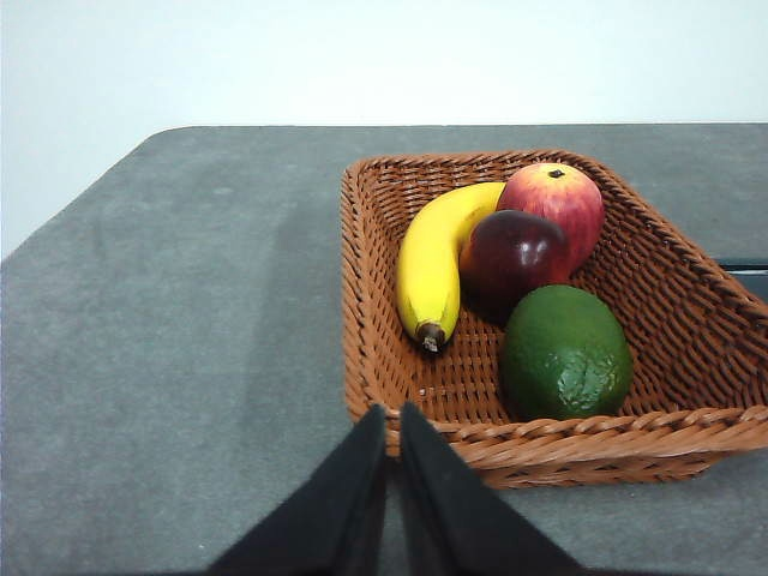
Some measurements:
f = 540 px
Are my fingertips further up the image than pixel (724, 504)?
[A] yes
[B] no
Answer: [A] yes
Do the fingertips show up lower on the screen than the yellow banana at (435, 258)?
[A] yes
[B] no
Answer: [A] yes
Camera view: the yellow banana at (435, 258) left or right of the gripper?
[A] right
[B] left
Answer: [A] right
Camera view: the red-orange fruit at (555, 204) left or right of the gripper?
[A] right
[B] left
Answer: [A] right
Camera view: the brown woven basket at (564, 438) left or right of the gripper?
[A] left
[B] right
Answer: [B] right
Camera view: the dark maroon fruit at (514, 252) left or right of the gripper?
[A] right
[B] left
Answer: [A] right
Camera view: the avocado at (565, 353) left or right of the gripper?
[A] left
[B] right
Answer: [B] right
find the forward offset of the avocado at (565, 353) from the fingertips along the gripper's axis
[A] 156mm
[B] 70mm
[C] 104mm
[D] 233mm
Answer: [C] 104mm
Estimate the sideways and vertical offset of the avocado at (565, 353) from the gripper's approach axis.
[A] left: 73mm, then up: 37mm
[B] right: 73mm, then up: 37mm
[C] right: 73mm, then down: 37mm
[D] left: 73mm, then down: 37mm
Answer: [C] right: 73mm, then down: 37mm
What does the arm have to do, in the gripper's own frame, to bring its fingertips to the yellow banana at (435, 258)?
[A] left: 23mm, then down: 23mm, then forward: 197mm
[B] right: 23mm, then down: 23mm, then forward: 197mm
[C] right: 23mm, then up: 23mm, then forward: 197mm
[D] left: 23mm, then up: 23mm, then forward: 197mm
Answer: [B] right: 23mm, then down: 23mm, then forward: 197mm
